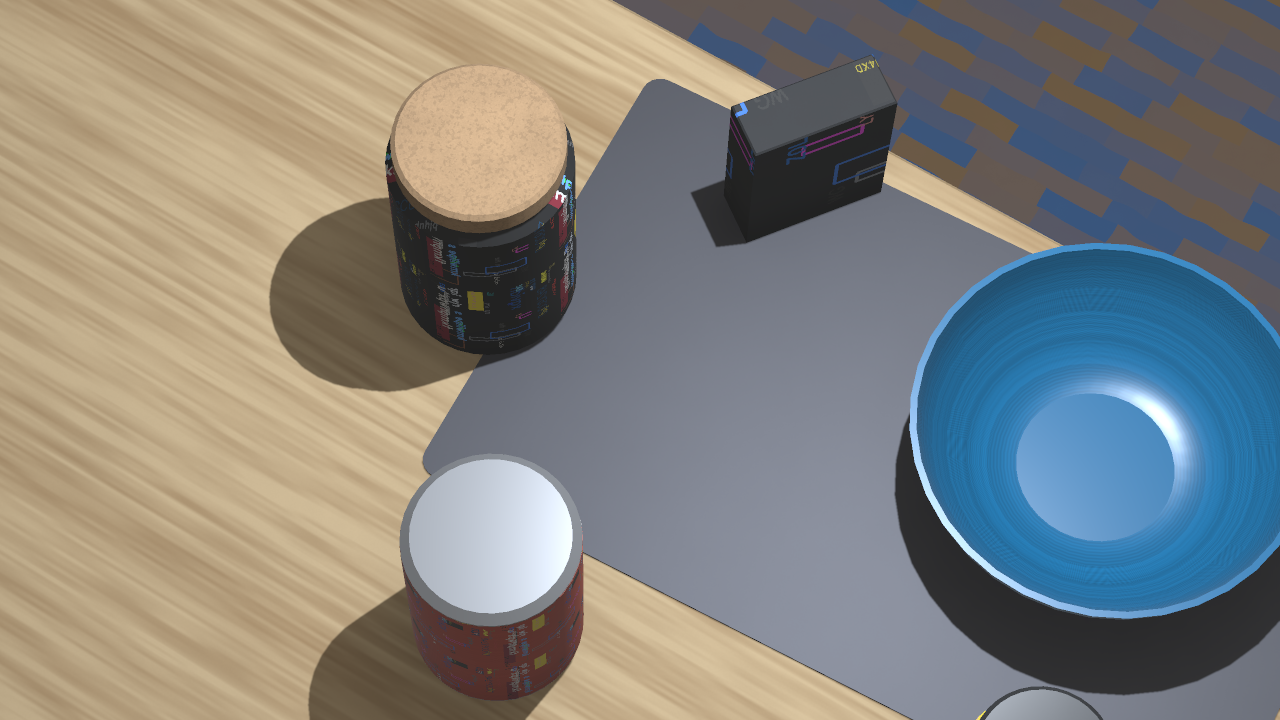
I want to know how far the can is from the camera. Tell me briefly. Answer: Depth: 1.28 m.
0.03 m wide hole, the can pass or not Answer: no
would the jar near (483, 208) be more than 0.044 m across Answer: yes
